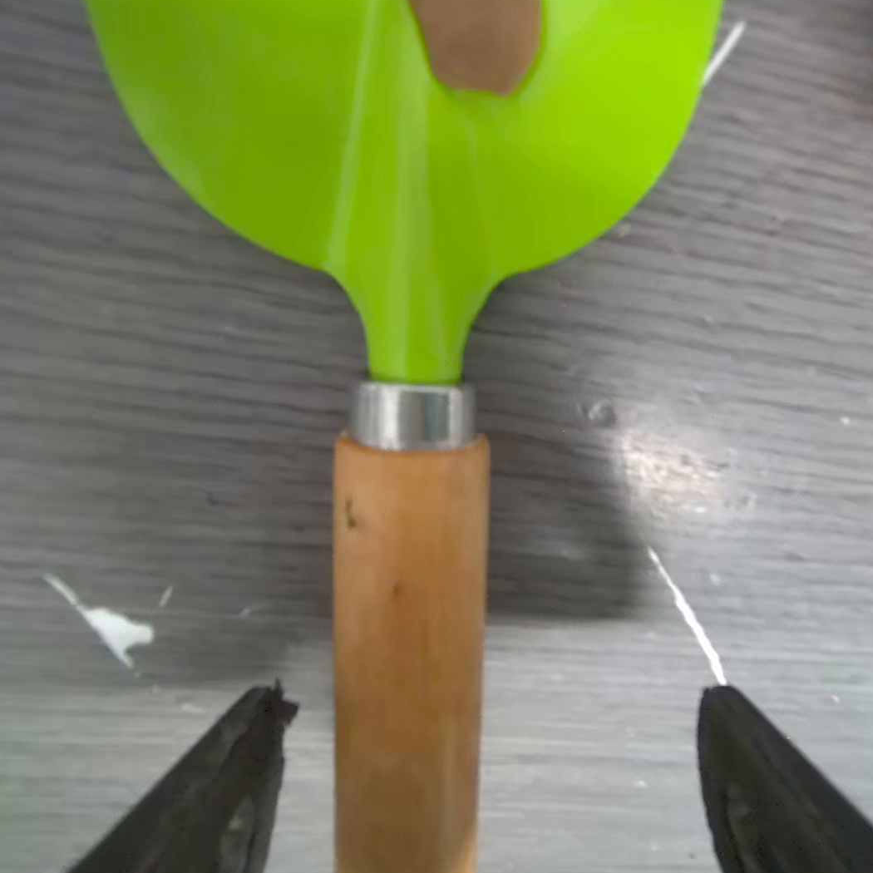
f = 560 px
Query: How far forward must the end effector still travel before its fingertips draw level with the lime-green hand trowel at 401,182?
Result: Roughly 0.7 cm ahead of the tips.
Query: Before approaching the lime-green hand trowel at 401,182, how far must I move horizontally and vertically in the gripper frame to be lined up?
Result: You'd move 0.9 cm left and 8.1 cm up.
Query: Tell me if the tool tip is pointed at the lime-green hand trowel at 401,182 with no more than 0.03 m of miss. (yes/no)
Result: no
